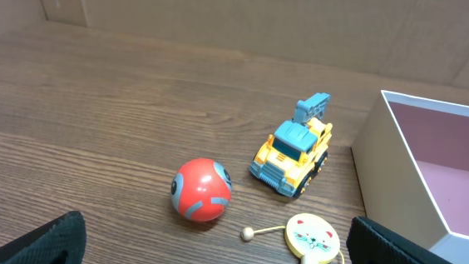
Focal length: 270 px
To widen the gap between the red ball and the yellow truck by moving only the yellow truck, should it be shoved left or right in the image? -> right
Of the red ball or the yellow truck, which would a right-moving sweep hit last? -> the yellow truck
